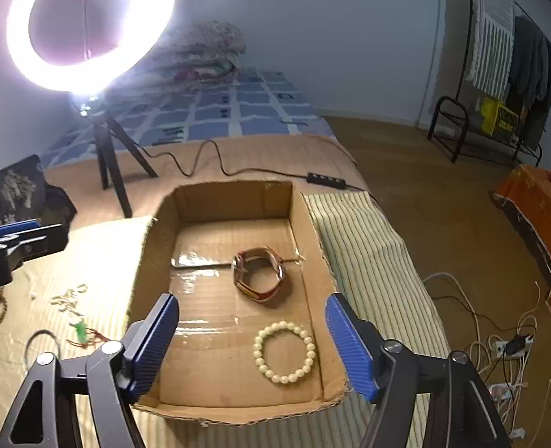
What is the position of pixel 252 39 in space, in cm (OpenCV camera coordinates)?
(-10.5, -110.4, 119.5)

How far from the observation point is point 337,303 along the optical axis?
0.103m

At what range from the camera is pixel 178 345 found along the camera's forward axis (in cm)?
21.2

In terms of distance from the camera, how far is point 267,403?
0.180 metres

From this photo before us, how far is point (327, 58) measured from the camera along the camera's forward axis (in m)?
1.327

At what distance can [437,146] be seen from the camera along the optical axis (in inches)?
57.48

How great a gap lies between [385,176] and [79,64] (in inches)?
46.60

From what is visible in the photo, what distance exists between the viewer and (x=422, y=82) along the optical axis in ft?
4.674

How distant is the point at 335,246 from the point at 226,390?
0.216 m

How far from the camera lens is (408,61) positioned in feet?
4.322

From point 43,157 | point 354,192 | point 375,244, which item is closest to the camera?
point 375,244

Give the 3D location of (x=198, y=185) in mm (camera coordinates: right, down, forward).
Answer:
(-97, -49, 304)

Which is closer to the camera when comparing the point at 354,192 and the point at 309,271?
the point at 309,271

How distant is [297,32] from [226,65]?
0.660 m

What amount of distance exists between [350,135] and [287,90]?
1.900 feet

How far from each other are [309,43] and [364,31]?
15.51 inches

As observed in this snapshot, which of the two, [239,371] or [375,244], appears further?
[375,244]

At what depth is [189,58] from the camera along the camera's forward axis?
845 millimetres

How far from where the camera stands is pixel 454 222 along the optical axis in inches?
34.97

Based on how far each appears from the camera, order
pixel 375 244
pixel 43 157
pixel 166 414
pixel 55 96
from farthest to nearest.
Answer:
pixel 55 96 > pixel 43 157 > pixel 375 244 > pixel 166 414

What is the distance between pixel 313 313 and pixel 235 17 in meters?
1.559

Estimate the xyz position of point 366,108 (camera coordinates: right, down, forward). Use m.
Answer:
(0.674, -0.828, 1.593)

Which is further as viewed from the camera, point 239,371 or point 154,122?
point 154,122
